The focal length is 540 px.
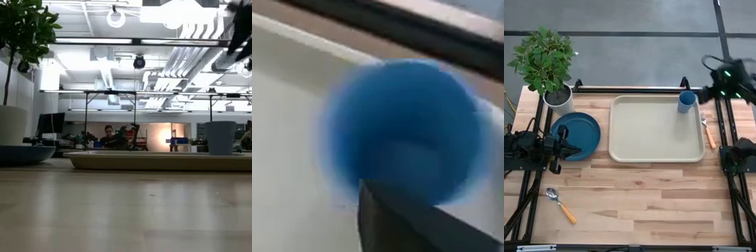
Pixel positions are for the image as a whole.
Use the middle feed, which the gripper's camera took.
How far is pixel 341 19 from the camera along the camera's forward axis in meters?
0.42

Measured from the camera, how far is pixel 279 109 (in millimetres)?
414

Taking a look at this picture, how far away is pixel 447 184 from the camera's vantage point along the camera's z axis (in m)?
0.38

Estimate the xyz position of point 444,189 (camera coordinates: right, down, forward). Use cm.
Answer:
(4.0, 4.1, 37.5)

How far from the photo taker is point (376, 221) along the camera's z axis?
10.0 cm

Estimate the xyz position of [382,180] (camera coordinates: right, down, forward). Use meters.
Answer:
(0.001, 0.037, 0.383)

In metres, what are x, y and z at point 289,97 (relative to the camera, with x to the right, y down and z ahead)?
(-0.068, -0.022, 0.415)

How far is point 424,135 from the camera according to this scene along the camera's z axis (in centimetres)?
36.7

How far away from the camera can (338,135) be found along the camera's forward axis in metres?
0.29

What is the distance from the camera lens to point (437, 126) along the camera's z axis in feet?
1.13

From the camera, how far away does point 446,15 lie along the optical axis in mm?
417

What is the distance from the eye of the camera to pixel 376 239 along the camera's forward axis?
0.329 ft
